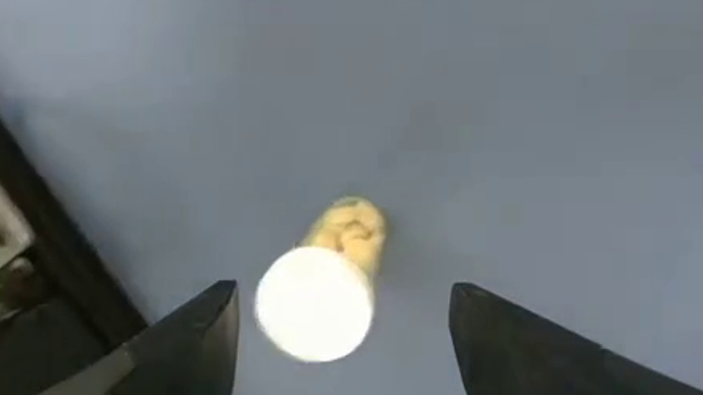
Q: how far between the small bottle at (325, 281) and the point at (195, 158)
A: 8.7 centimeters
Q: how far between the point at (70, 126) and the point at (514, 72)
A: 15.2 centimeters
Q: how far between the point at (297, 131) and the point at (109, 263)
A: 9.4 centimeters
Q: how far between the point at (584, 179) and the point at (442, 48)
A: 5.7 centimeters
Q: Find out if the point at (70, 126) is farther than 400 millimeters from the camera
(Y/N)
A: N
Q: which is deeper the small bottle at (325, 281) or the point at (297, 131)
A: the point at (297, 131)
